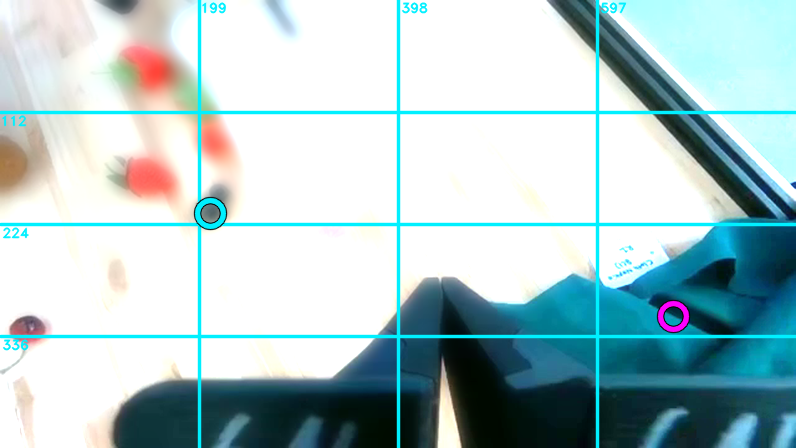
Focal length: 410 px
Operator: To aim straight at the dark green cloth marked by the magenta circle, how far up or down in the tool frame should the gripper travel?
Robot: 9.4 cm down.
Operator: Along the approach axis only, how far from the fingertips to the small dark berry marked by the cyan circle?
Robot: 24.4 cm.
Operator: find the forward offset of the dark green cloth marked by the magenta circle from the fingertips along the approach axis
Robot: 13.3 cm.
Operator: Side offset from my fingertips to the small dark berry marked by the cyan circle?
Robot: 18.2 cm to the left.
